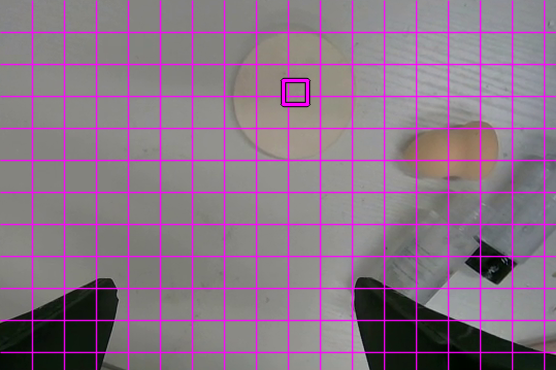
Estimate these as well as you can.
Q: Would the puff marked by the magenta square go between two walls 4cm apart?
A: No.
